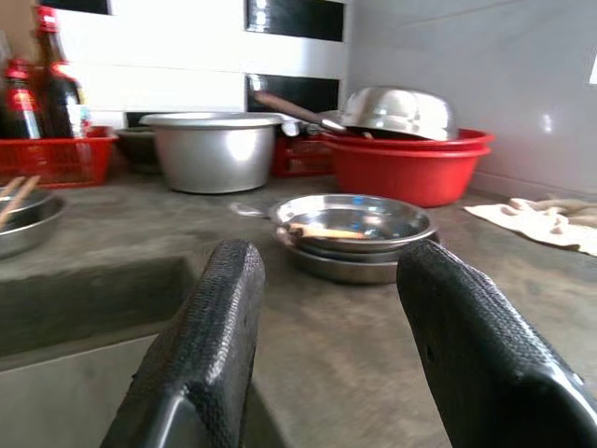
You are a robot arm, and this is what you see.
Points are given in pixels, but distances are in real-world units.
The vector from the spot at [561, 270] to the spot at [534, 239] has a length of 8.7 cm.
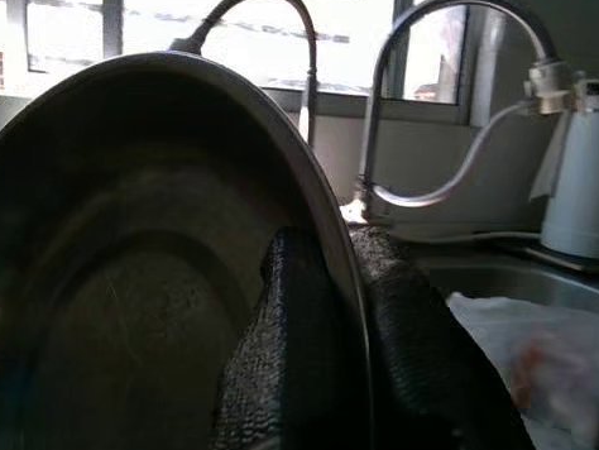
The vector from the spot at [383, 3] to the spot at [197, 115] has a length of 74.9 cm.
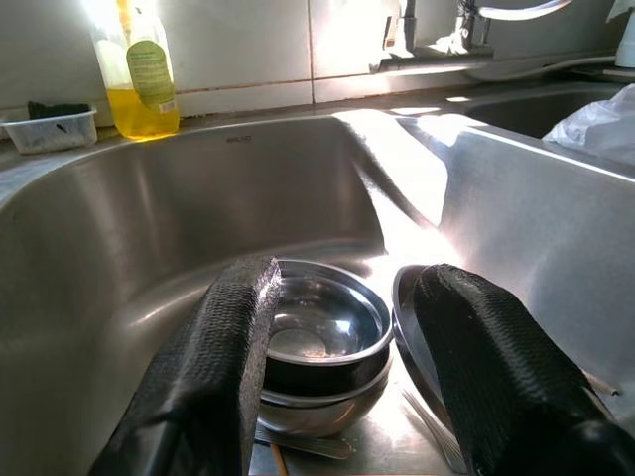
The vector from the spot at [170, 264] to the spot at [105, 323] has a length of 9.9 cm.
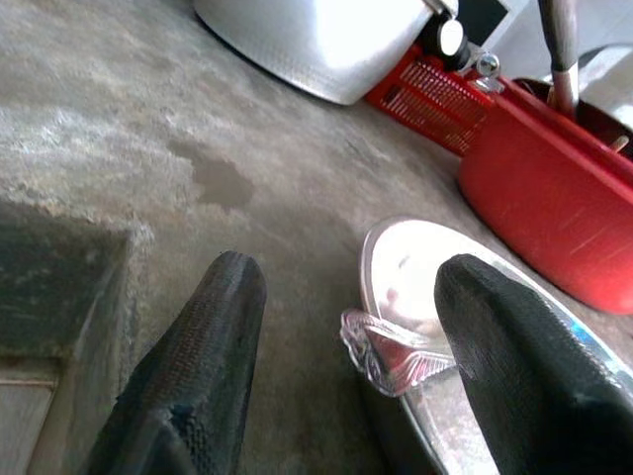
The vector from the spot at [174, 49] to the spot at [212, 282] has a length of 22.6 cm.
